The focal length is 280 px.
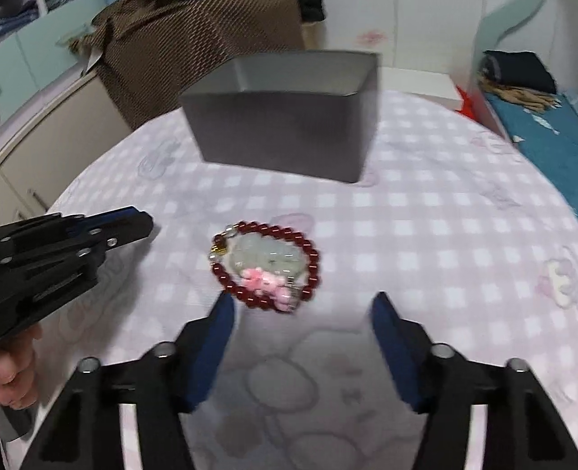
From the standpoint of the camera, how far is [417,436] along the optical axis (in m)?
0.091

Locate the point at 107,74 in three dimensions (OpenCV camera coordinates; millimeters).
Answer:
(-584, -495, 629)

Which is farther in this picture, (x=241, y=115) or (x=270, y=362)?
(x=241, y=115)

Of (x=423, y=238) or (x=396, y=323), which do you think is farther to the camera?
(x=423, y=238)

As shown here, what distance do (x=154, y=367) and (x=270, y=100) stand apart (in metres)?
0.156

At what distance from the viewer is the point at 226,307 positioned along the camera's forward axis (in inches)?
4.18

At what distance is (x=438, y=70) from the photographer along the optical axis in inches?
38.96

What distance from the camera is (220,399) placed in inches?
4.65

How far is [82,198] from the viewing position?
25.1cm

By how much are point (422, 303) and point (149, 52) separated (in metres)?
0.806

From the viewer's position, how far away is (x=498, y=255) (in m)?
0.135

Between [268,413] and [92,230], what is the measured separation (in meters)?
0.143

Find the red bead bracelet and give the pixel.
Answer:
[266, 267]

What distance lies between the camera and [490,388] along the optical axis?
0.056 metres

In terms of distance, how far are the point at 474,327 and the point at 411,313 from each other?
0.037 meters

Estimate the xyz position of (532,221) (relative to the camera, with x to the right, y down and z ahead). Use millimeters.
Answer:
(175, -8, 142)

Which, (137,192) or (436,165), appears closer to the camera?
(436,165)

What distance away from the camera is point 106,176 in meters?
0.265
